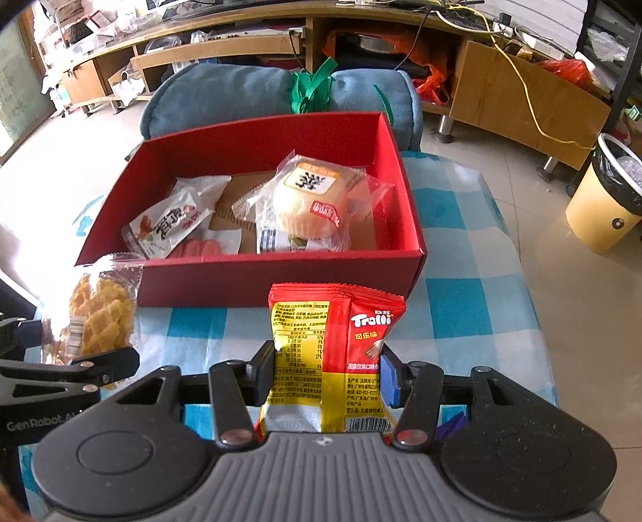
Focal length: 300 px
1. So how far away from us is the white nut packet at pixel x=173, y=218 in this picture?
The camera is 24.3 centimeters from the white nut packet at pixel x=173, y=218.
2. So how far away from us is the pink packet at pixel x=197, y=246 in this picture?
The camera is 24.5 centimeters from the pink packet at pixel x=197, y=246.
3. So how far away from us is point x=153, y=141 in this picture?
The camera is 27.6 centimeters from point x=153, y=141.
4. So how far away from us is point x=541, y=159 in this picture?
The camera is 77.3 centimeters from point x=541, y=159.
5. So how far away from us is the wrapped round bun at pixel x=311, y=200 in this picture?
The camera is 20.1 centimeters from the wrapped round bun at pixel x=311, y=200.
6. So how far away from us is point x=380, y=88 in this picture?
The camera is 31.8 centimeters from point x=380, y=88.
